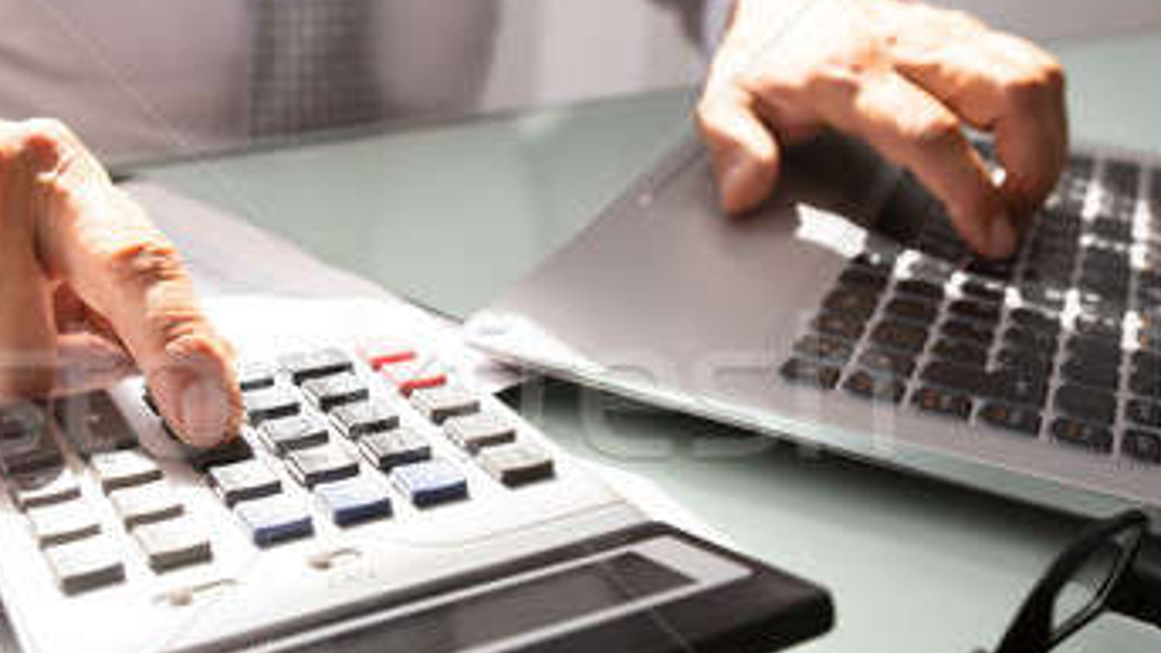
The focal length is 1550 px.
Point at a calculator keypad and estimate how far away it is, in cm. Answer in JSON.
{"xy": [265, 471], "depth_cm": 34.1}
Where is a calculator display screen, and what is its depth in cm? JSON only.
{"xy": [414, 641], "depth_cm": 28.7}
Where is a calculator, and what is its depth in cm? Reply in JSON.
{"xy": [333, 583], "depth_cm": 30.7}
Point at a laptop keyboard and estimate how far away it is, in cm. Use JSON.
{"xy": [1017, 319], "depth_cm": 44.3}
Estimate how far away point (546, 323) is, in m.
0.425
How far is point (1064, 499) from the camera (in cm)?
36.5
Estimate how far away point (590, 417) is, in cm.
41.9
